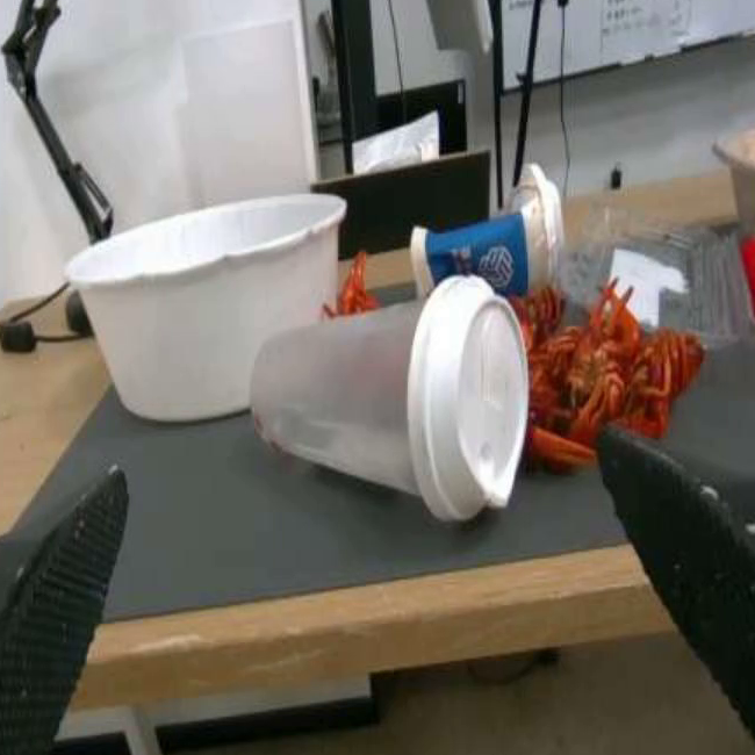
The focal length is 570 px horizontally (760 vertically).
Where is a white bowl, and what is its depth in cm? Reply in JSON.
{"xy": [188, 292], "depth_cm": 37.2}
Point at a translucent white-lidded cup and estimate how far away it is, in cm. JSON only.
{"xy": [401, 396], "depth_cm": 25.1}
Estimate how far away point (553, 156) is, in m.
2.639
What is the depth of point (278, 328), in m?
0.399
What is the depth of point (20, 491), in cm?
39.0
